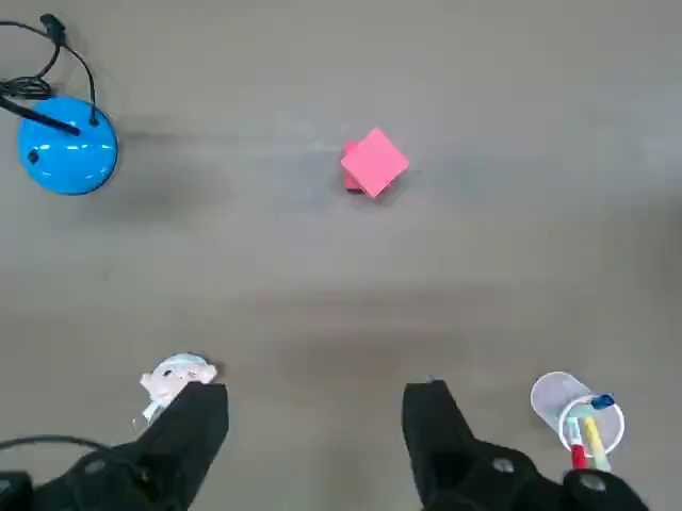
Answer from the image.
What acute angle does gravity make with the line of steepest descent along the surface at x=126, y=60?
~90°.
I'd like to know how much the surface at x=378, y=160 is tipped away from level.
~0°.
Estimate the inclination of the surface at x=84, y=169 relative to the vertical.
~84°.
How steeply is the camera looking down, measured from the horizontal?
~84°.
